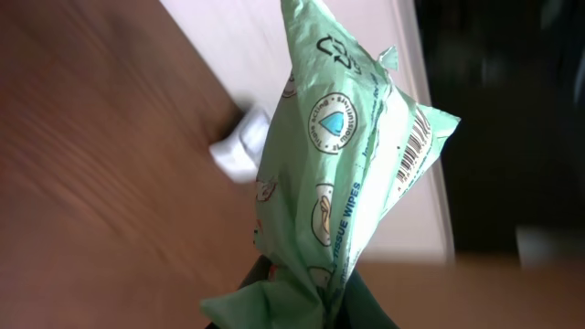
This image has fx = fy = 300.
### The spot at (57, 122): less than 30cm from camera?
Nope.

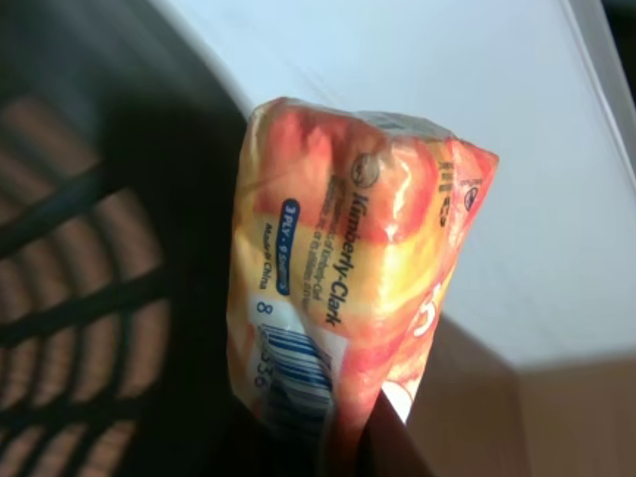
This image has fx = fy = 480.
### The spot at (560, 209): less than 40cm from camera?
Nope.

